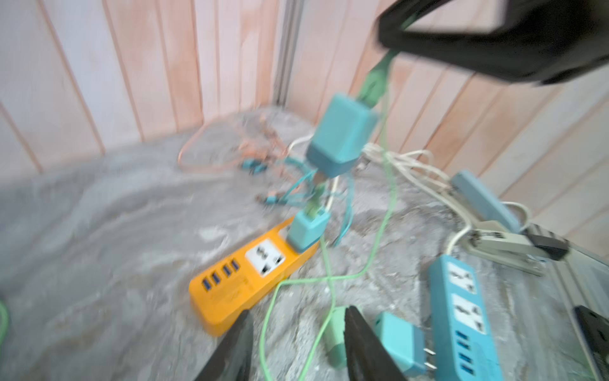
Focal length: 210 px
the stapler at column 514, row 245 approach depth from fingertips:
21.0 cm
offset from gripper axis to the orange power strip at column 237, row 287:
6.0 cm left / 8.1 cm down
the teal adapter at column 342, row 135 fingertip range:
10.2 cm
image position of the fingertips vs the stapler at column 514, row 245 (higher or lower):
lower
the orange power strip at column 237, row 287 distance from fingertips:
13.2 cm
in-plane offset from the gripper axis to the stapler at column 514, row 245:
34.8 cm right / 13.6 cm down
